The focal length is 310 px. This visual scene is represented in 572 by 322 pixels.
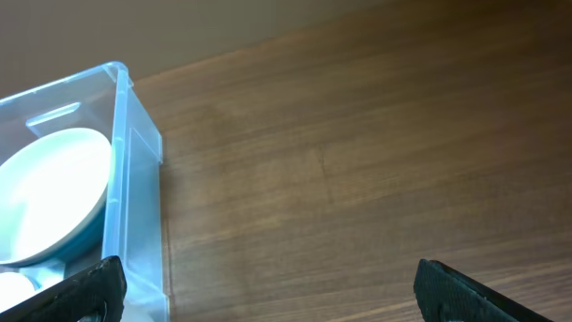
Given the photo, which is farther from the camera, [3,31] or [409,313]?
[3,31]

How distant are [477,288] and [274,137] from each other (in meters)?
0.399

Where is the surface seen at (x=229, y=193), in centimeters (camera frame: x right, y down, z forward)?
(-7.9, 4.5, 41.9)

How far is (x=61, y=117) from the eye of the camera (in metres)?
0.429

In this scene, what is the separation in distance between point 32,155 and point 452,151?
0.596m

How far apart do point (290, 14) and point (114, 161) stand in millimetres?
429

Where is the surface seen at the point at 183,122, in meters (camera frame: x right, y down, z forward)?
(-0.175, -0.065, 0.511)

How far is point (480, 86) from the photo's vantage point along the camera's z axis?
448 mm

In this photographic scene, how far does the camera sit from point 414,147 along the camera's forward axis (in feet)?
1.345

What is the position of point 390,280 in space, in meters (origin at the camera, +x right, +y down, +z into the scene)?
(0.111, 0.127, 0.327)

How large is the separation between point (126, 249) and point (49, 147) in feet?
0.924

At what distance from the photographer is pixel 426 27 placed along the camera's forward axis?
539 mm

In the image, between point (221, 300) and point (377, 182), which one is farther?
point (377, 182)

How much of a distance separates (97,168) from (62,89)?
0.117 meters

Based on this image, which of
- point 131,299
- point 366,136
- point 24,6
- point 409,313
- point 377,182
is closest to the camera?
point 131,299

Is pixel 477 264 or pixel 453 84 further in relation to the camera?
pixel 453 84

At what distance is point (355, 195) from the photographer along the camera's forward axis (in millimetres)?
387

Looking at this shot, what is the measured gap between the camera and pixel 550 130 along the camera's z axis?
1.282ft

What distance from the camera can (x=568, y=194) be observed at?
34.5cm

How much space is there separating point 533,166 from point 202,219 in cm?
41.6

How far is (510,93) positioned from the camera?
43.3 cm

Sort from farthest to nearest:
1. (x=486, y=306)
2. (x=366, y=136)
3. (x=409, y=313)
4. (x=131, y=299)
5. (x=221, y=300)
1. (x=366, y=136)
2. (x=221, y=300)
3. (x=409, y=313)
4. (x=131, y=299)
5. (x=486, y=306)

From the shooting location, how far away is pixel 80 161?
1.451 feet
